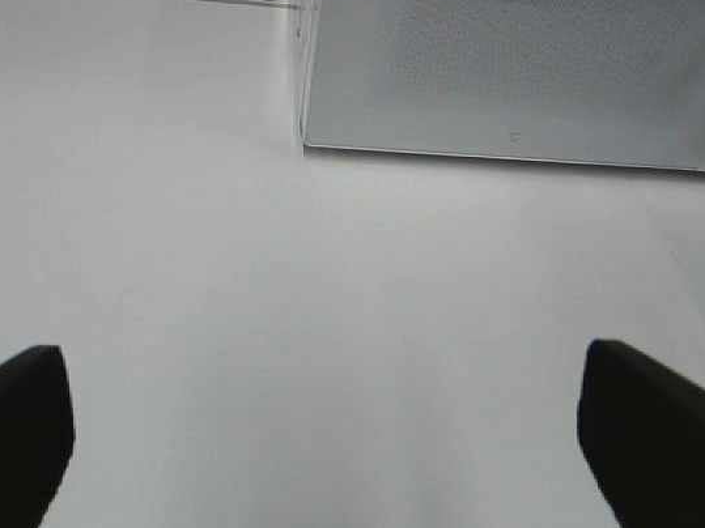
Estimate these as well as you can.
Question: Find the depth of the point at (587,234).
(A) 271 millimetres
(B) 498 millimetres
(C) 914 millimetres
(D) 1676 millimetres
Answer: (B)

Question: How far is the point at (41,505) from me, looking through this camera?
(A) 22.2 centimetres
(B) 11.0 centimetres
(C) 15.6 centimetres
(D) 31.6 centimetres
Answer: (B)

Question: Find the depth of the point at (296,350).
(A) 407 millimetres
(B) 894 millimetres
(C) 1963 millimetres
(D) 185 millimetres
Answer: (A)

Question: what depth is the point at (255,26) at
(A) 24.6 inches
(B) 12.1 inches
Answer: (A)

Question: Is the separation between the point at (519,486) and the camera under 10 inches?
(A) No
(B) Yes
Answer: (A)

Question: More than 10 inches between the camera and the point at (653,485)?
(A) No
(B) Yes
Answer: (A)

